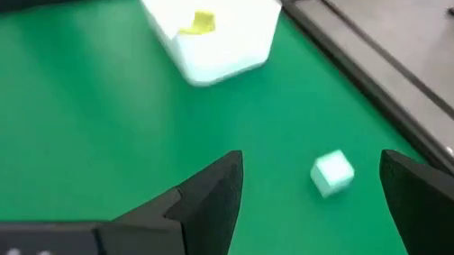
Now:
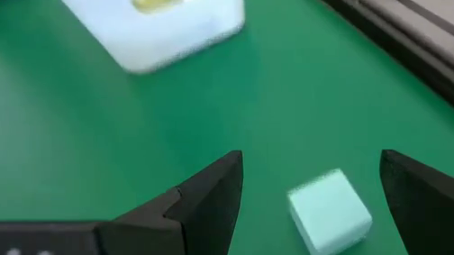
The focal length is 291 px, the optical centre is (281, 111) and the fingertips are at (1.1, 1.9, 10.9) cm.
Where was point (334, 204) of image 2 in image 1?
[337, 165]
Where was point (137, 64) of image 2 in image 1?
[203, 80]
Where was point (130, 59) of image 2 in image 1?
[200, 77]
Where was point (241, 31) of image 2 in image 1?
[264, 61]
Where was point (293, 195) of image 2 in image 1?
[317, 159]
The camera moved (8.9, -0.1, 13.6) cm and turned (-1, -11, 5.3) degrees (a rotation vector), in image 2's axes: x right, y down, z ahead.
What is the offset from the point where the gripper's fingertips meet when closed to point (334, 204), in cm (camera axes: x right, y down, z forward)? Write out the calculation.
Same point in image 1: (337, 165)
Lens distortion: small
With the camera's turn undone = (337, 165) rotated by (1, 11, -5.3) degrees = (403, 154)
Parallax in x = 403 - 334 = 69 px
Pixels from centre = 403 - 281 = 122 px
Depth = (focal length * move right - pixels from centre * move ahead) / parallax = (291 * 8.9 - 122 * 13.6) / 69 = (2589.9 - 1659.2) / 69 = 930.7 / 69 = 13.5 cm
Right of the camera = (x - centre x) * depth / focal length = (334 - 281) * 13.5 / 291 = 2.5 cm
Down from the camera = (y - centre y) * depth / focal length = (204 - 111) * 13.5 / 291 = 4.3 cm
Offset = (right, down, depth) - fingertips = (2.5, 4.3, 13.5) - (1.1, 1.9, 10.9) = (1.4, 2.4, 2.6) cm
If I closed now, would that point be between the fingertips? no
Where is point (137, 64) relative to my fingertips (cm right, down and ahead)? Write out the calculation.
Same point in image 1: (203, 80)
Lens distortion: small
With the camera's turn undone = (203, 80) rotated by (1, 11, -5.3) degrees = (258, 81)
Parallax in x = 258 - 137 = 121 px
Pixels from centre = 258 - 281 = -23 px
Depth = (focal length * move right - pixels from centre * move ahead) / parallax = (291 * 8.9 - (-23) * 13.6) / 121 = (2589.9 - (-312.8)) / 121 = 2902.7 / 121 = 24.0 cm
Right of the camera = (x - centre x) * depth / focal length = (137 - 281) * 24.0 / 291 = -11.9 cm
Down from the camera = (y - centre y) * depth / focal length = (64 - 111) * 24.0 / 291 = -3.9 cm
Offset = (right, down, depth) - fingertips = (-11.9, -3.9, 24.0) - (1.1, 1.9, 10.9) = (-13.0, -5.8, 13.1) cm
If I closed now, would that point be between the fingertips? no
